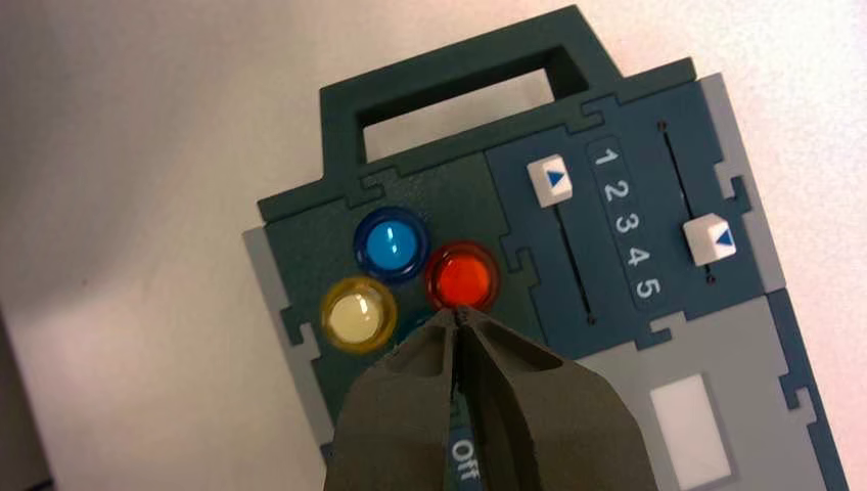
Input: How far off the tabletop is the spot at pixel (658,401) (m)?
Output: 0.086
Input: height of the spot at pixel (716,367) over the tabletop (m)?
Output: 0.086
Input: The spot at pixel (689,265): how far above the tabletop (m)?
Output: 0.086
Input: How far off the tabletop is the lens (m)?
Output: 0.274
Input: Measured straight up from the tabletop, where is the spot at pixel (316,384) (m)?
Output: 0.087
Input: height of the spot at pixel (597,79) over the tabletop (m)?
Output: 0.086
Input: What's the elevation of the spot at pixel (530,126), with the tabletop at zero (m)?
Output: 0.087
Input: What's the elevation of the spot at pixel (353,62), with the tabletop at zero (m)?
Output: 0.000
